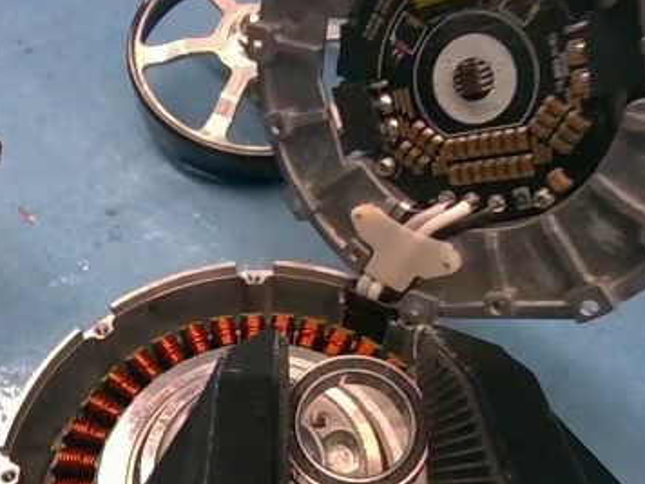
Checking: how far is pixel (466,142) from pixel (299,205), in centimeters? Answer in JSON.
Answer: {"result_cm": 3.8}
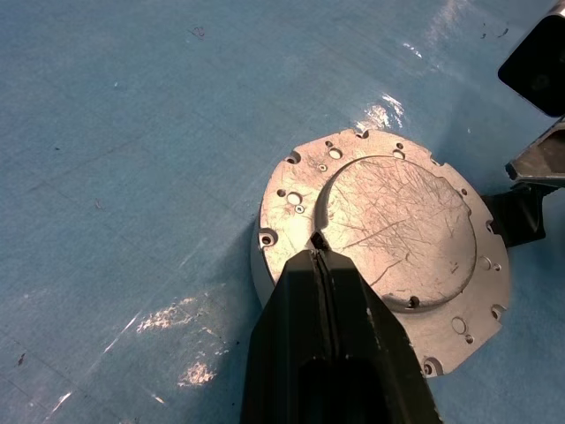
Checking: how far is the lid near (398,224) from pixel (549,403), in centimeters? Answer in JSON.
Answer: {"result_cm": 11.8}
